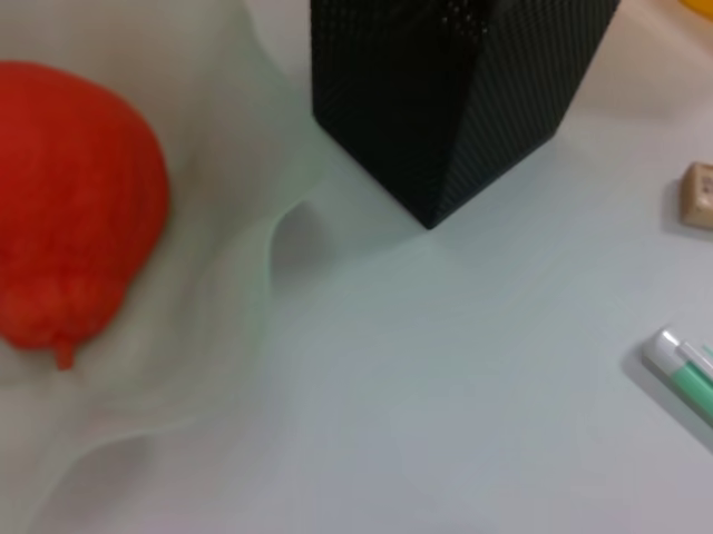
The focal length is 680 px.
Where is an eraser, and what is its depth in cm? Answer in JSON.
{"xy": [701, 195], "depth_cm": 25.4}
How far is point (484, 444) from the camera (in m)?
0.223
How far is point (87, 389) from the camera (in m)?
0.219
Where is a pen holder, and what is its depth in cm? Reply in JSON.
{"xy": [457, 90], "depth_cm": 19.3}
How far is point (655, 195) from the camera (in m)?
0.268
